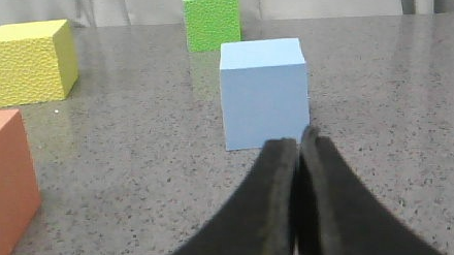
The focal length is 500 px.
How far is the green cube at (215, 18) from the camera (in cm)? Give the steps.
Real size: about 5.9 cm
Endpoints: (184, 21), (238, 17)
Size in pixels = sqrt((238 - 184)^2 + (21 - 17)^2) = 54 px
Depth = focal length * real size / size in pixels = 500 * 5.9 / 54 = 54.6 cm
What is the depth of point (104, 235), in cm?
27.4
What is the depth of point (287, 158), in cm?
10.8
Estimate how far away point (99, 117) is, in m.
0.421
